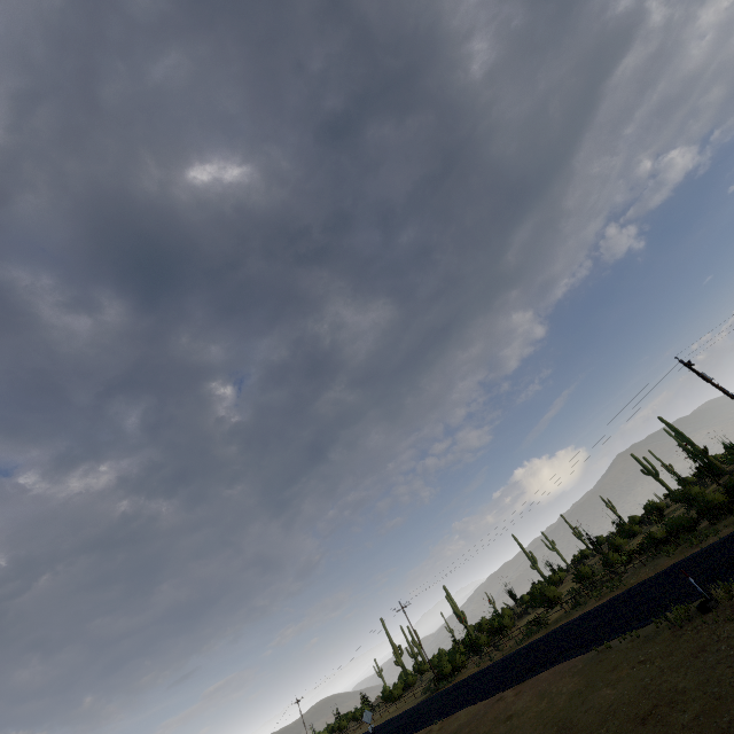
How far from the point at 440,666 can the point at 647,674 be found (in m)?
34.5

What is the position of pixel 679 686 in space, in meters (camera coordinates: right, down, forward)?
(8.16, 8.34, 9.59)

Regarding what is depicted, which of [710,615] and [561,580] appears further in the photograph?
[561,580]

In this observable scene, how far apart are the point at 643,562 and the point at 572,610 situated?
6.31 m

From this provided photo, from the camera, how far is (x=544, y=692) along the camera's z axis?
614 inches

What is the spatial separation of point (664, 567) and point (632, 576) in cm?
347

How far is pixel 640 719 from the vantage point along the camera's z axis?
9.43m

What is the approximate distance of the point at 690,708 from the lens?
8.51m

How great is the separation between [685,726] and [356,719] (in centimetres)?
7891

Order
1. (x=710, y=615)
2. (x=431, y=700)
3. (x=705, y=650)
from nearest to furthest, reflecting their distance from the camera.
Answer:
(x=705, y=650) < (x=710, y=615) < (x=431, y=700)

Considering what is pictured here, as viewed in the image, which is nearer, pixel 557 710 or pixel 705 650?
pixel 705 650

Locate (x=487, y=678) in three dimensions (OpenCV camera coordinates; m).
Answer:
(8.35, 21.49, 25.33)

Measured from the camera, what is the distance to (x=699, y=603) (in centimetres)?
1265

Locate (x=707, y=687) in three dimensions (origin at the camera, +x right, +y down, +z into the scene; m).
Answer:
(8.13, 7.66, 8.77)

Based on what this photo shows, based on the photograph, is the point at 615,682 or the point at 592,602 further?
the point at 592,602

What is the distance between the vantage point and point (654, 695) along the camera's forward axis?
393 inches

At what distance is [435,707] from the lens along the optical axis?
2861cm

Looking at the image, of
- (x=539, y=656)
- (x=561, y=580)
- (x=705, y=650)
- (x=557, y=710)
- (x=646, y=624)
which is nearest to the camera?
(x=705, y=650)

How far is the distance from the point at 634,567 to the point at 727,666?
771 inches

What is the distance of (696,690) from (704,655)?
68.2 inches

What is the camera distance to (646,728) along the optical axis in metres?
8.93

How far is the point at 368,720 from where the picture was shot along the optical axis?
85.3 ft

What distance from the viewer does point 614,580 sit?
25234mm
